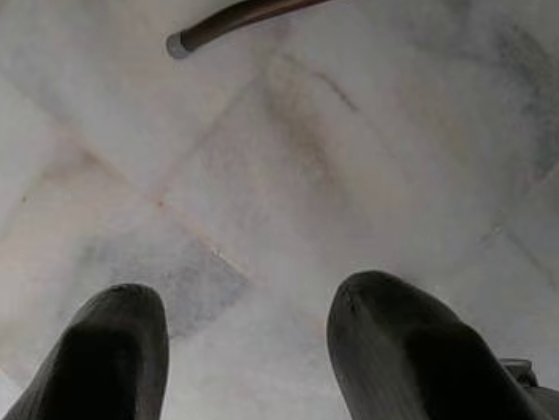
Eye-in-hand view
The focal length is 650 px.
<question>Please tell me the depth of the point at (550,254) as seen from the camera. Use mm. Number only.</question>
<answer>659</answer>
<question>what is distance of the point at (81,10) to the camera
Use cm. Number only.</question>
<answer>71.7</answer>
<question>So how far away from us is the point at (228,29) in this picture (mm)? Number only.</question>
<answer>626</answer>
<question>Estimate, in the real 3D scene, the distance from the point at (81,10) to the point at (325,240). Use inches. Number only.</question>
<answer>14.6</answer>
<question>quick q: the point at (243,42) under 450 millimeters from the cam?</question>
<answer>No</answer>
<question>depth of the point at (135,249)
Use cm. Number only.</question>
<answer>68.2</answer>
